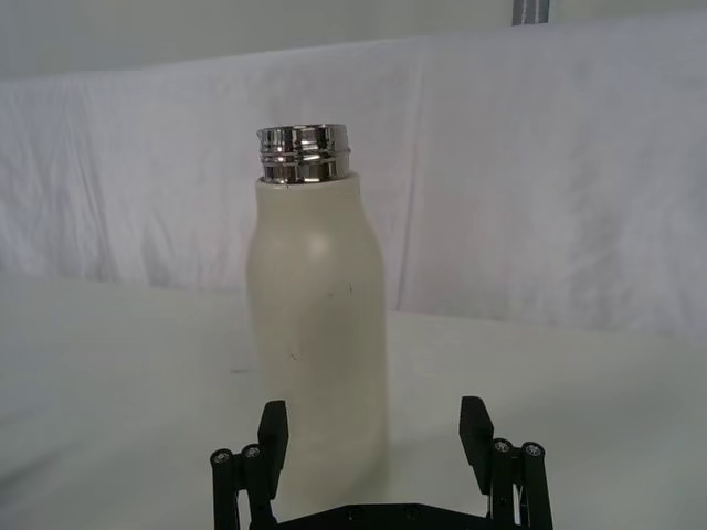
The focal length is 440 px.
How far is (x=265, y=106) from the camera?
55.7 cm

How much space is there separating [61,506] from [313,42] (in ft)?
2.207

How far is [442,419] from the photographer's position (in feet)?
1.156

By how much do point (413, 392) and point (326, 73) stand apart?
0.380 m

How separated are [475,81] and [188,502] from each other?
1.554ft

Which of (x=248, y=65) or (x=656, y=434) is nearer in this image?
(x=656, y=434)

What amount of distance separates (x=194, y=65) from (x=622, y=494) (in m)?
0.640

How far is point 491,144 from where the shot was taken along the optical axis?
1.606ft

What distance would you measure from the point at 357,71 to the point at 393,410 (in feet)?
1.250

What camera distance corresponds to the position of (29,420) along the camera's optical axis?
1.245 ft

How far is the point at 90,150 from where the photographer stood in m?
0.672

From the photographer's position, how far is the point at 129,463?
12.71 inches

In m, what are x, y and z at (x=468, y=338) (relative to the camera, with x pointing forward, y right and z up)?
(0.478, 0.122, -0.073)

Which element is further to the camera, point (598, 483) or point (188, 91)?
point (188, 91)

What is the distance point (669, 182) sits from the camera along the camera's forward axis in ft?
1.477

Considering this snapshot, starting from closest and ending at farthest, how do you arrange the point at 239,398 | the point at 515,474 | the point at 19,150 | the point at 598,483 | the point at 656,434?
the point at 515,474
the point at 598,483
the point at 656,434
the point at 239,398
the point at 19,150

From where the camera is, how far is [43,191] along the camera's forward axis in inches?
28.72

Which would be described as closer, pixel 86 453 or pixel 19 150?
pixel 86 453

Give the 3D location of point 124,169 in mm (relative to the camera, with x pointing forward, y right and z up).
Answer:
(663, -358, 158)

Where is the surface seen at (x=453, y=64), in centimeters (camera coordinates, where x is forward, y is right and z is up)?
(47.5, 10.5, 22.8)

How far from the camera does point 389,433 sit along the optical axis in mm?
321

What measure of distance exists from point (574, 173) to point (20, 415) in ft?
1.962

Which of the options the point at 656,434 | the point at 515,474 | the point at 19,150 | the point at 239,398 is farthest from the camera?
the point at 19,150
